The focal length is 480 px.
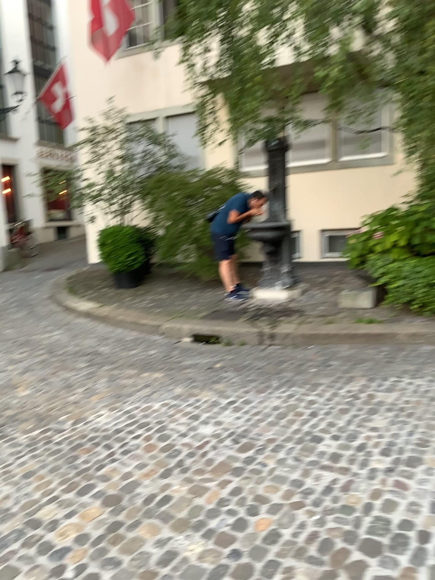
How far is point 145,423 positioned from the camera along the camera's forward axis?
3.31m

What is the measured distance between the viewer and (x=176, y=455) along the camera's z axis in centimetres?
288

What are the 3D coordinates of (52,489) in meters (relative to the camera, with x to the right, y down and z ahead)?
(-0.90, 1.09, 2.61)

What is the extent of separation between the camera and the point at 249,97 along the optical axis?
15.8ft

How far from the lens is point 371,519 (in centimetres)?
220

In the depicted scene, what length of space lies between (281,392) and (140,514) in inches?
65.2

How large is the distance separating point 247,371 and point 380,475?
1.88 metres

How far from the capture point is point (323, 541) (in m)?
2.08

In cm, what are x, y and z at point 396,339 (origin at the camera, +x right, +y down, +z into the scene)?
(179, 52, 485)

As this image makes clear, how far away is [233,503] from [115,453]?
890 mm

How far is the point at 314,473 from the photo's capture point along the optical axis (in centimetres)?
259

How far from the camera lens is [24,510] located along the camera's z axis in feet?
8.06

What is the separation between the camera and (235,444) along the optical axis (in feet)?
9.73

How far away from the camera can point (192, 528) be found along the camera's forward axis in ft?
7.31

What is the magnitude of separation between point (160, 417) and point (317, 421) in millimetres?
1081

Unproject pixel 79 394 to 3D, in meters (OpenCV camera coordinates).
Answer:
(-1.12, 0.85, 3.89)

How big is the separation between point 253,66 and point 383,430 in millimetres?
3279
